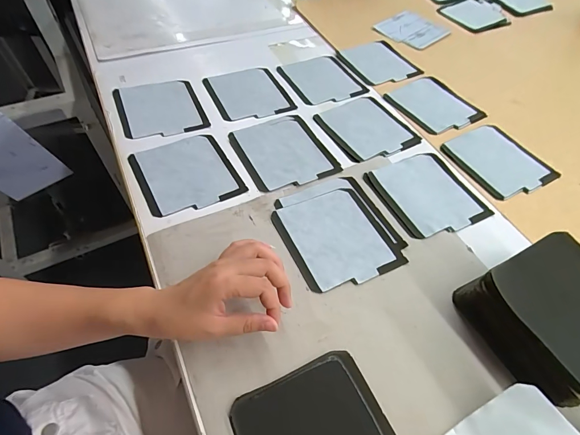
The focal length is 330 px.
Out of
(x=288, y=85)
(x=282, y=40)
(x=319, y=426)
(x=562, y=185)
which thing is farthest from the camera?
(x=282, y=40)

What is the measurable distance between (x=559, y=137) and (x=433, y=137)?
8.49 inches

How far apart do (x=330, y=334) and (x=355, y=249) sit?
0.11 meters

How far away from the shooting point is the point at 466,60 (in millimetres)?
675

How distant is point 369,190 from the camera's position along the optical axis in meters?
0.48

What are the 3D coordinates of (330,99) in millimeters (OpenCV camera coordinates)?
(73, -211, 592)

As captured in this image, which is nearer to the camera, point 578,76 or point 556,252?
point 556,252

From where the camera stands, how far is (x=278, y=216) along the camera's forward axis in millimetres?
441

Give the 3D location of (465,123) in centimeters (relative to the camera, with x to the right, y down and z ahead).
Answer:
(30.2, -16.1, 57.1)

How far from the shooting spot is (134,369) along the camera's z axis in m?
0.51

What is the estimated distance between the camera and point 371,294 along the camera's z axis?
0.39 m

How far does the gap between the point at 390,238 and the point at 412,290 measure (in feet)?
0.23

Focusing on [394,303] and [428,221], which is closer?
[394,303]

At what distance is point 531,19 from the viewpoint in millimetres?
786

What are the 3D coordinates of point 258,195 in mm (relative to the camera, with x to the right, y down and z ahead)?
(-44, -31, 458)

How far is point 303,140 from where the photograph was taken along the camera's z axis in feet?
1.73

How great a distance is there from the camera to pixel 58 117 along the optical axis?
2.266 feet

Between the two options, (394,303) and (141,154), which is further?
(141,154)

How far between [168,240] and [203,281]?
0.12 metres

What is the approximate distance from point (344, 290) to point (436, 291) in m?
0.11

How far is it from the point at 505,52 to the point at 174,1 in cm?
83.3

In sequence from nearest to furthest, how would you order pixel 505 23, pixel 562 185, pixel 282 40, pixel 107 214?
pixel 562 185, pixel 282 40, pixel 505 23, pixel 107 214

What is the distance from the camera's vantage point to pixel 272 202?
0.45 meters
